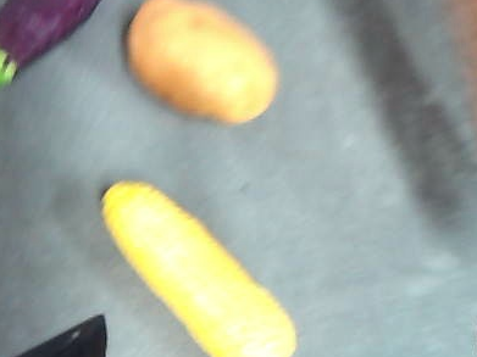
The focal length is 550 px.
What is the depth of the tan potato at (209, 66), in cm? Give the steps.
Real size ≈ 9.4 cm
Opposite edges: (134, 16), (269, 106)
Size in pixels = √((269 − 134)² + (106 − 16)²) = 162 px
Distance from the camera = focal length × real size / size in pixels = 550 × 9.4 / 162 = 31.9 cm
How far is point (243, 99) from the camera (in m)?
0.332
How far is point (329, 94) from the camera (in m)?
0.414
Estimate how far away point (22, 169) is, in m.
0.303
